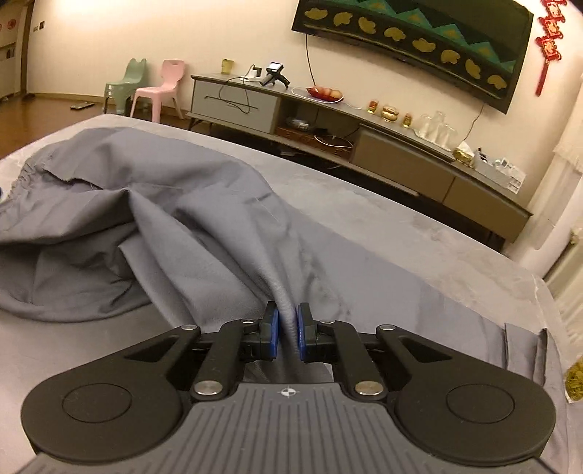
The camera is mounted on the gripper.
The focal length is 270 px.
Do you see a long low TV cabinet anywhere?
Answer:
yes
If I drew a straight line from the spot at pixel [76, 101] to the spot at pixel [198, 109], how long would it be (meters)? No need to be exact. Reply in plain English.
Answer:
Estimated: 2.1 metres.
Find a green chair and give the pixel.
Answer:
[128, 83]
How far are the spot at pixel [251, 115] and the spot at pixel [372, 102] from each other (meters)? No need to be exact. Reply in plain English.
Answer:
~0.7 metres
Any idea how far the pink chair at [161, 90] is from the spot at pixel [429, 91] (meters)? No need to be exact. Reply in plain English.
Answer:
It's about 1.9 metres.
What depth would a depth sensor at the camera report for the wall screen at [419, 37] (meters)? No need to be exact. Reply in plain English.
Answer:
Around 1.1 metres.
